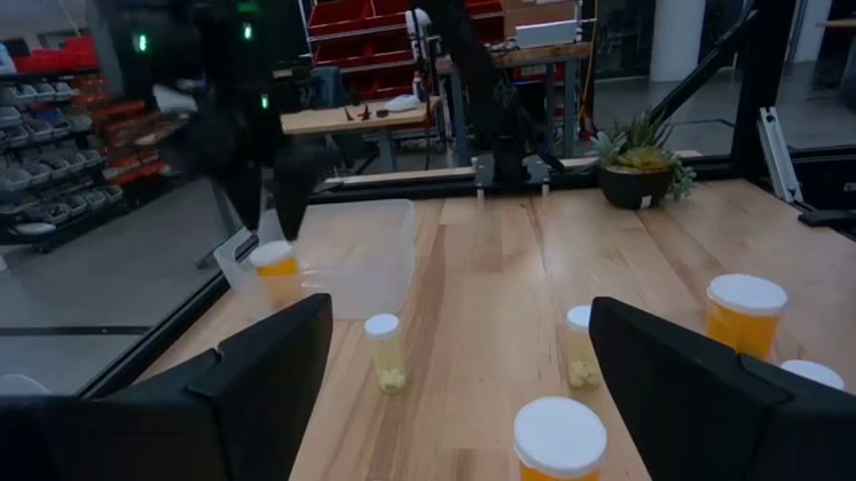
Q: Does the round white cap at pixel (381,325) lie on the left-hand or right-hand side of the gripper?
A: Left
Q: How far past the fingertips, in the pointing direction, is the round white cap at pixel (381,325), in millimeters?
A: 191 mm
Q: Quick one: in the hand's frame, is the round white cap at pixel (381,325) up or down from the tool line, and how far, in millimeters?
A: Down 114 mm
